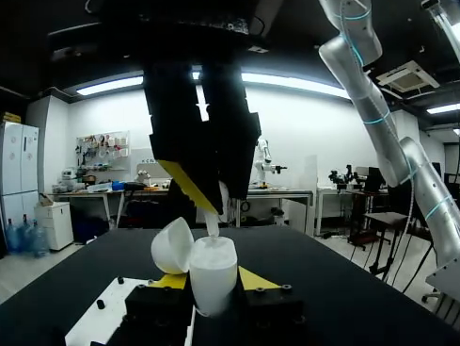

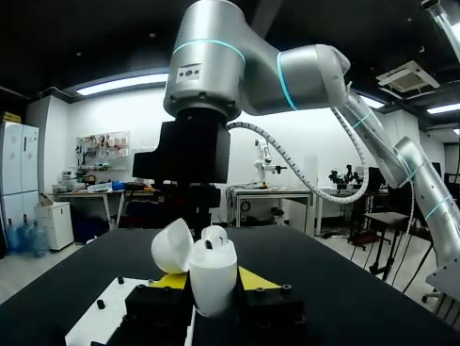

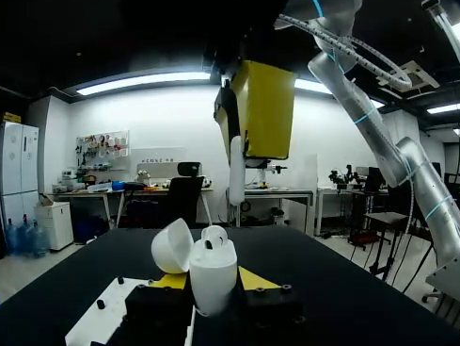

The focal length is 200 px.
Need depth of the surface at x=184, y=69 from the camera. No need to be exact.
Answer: 9 feet.
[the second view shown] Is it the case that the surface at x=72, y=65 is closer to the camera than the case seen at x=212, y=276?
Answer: Nope.
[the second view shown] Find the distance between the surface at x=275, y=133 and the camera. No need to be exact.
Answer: 11 feet.
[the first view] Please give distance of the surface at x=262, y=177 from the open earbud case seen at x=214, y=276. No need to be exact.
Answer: 9 feet.
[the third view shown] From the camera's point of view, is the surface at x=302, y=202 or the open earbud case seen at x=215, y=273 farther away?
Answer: The surface at x=302, y=202.
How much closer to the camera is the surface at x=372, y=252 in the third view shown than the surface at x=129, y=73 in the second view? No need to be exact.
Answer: 3 feet.
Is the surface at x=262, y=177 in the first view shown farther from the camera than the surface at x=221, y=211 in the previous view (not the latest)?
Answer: Nope.
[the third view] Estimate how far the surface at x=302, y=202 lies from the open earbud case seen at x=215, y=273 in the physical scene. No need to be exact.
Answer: 9 feet.
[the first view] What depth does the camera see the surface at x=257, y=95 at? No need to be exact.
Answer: 11 feet.
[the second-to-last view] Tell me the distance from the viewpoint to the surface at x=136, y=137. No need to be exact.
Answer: 10 feet.
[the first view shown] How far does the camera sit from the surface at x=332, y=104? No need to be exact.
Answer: 11 feet.
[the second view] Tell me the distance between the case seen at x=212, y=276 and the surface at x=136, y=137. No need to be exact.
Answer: 11 feet.
